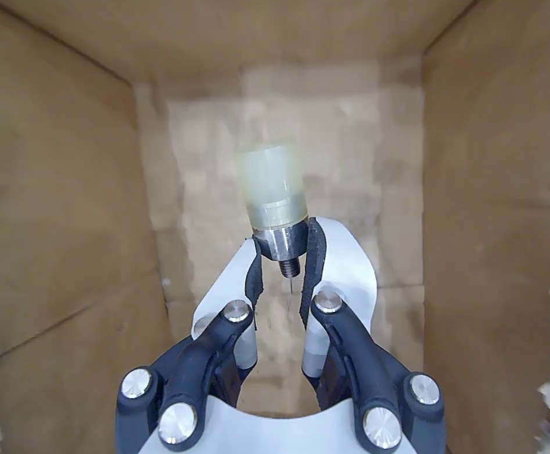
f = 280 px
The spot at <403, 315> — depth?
67 cm.

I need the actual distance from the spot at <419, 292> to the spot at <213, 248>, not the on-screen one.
52 cm.

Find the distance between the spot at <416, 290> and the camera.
66 cm.

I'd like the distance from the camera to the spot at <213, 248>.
68 cm.

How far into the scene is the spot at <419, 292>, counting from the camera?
65 cm.

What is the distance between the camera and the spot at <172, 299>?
71 cm.

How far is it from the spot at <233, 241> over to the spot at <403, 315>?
46 cm.

